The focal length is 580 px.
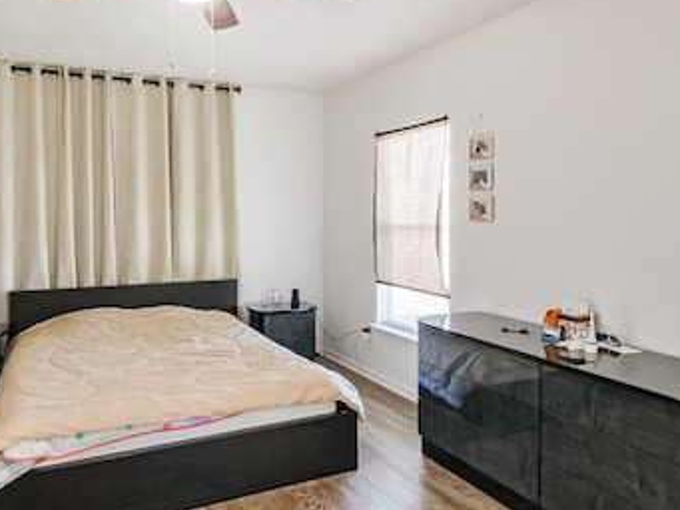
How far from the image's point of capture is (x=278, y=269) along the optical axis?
18.3 ft

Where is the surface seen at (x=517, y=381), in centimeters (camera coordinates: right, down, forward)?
(83, 58, 280)

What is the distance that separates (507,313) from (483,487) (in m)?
1.00

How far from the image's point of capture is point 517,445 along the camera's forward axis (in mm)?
2826

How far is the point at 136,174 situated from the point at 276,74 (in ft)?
4.69

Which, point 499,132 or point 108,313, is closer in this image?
point 499,132

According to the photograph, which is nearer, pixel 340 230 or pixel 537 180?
pixel 537 180

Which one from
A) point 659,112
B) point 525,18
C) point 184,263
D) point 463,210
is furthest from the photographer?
point 184,263

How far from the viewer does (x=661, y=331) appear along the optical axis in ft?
8.89

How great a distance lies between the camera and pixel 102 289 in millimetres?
4590

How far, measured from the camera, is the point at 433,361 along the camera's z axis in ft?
11.1

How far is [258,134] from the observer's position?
5.36 meters

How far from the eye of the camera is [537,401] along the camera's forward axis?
8.85 ft

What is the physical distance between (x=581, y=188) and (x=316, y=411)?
183 centimetres

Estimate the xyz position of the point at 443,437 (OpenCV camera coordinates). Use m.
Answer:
(0.57, 0.99, 3.33)

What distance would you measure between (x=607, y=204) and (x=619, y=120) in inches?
16.2

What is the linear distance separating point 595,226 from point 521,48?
112 cm

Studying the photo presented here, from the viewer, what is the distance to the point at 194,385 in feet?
9.87

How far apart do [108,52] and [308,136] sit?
2.08 meters

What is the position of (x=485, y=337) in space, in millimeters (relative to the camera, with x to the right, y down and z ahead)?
(745, 413, 3054)

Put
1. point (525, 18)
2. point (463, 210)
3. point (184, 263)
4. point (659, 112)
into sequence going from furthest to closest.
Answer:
point (184, 263) → point (463, 210) → point (525, 18) → point (659, 112)

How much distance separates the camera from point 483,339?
302 centimetres

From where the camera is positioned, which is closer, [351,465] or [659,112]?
[659,112]
